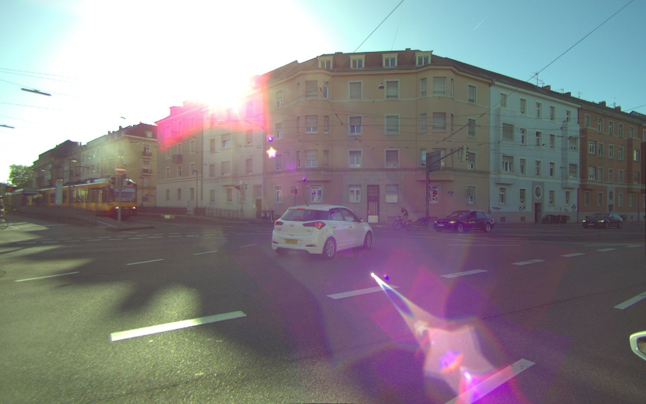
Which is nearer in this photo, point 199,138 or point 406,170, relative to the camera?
point 406,170

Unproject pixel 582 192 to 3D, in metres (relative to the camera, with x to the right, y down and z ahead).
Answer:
(35.64, -1.66, 45.87)

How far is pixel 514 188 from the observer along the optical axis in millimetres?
38215

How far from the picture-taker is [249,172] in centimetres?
3962

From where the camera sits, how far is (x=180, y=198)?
166 feet

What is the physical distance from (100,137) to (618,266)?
9481cm

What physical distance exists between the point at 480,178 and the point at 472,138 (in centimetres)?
415

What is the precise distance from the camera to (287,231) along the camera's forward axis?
885 cm

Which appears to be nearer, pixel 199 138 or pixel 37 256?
pixel 37 256

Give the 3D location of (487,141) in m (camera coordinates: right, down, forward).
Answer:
(17.53, -6.52, 35.94)

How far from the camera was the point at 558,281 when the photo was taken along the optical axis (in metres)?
6.44

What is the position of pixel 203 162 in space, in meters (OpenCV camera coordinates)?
(-17.19, -5.65, 46.50)

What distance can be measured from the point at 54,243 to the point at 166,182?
46.6m

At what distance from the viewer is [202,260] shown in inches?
308

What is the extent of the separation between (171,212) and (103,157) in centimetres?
5468

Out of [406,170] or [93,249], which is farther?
[406,170]

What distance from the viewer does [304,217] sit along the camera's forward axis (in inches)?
339

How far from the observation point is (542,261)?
28.2 ft

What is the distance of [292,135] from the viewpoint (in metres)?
34.9

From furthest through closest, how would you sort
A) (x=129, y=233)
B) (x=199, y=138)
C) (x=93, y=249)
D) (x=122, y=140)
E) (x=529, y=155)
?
1. (x=122, y=140)
2. (x=199, y=138)
3. (x=529, y=155)
4. (x=129, y=233)
5. (x=93, y=249)

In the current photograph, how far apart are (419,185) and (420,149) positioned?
336 cm

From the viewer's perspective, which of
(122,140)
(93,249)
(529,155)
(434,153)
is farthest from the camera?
(122,140)

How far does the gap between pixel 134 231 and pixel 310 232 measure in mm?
10715
